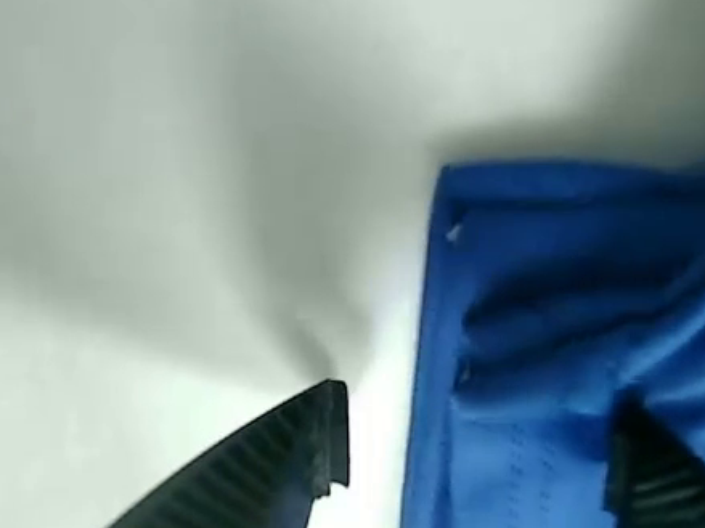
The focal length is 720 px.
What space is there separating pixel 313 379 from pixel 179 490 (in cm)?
2.5

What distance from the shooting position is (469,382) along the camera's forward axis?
0.105 meters

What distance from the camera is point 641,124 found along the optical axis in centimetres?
8.2

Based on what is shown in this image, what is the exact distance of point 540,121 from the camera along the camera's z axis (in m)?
0.084

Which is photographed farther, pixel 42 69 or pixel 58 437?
pixel 58 437

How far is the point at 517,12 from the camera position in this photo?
79mm

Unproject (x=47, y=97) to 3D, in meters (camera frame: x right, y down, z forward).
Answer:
(-0.038, -0.021, 0.095)

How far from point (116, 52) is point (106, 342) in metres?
0.045

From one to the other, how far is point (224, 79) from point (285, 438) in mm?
50

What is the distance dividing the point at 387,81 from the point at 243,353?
1.87 inches

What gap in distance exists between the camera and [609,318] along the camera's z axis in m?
0.096

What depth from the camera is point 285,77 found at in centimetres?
8.8

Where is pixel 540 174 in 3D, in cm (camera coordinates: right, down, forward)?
(2.3, -1.1, 8.8)

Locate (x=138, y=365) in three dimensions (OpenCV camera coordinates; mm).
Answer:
(-34, 16, 115)

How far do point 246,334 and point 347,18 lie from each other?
48mm

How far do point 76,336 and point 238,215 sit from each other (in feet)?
0.119

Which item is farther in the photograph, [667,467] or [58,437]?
[58,437]

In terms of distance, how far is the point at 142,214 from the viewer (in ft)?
0.332

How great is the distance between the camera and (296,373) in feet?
0.361

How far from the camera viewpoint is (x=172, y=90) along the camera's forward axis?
9.2 cm

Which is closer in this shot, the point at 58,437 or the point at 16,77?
the point at 16,77
